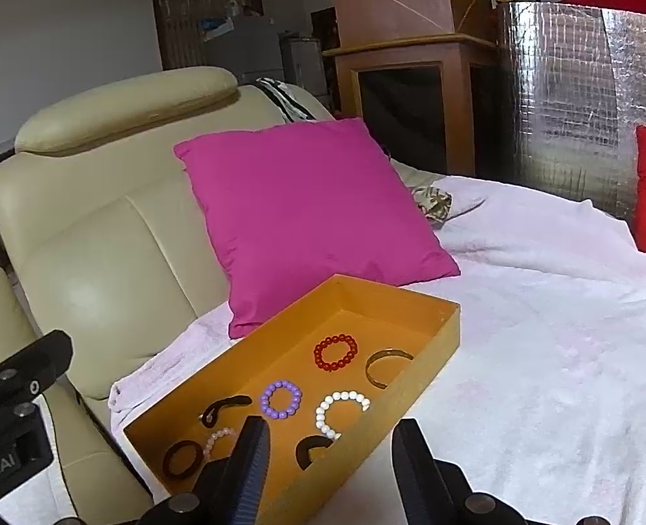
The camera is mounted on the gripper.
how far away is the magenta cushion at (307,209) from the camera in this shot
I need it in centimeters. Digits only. 61.9
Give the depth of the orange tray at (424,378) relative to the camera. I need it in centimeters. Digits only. 41.2
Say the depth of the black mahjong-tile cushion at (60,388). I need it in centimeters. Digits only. Not in this picture
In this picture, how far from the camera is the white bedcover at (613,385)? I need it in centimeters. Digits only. 36.7
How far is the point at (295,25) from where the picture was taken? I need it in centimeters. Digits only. 491.5
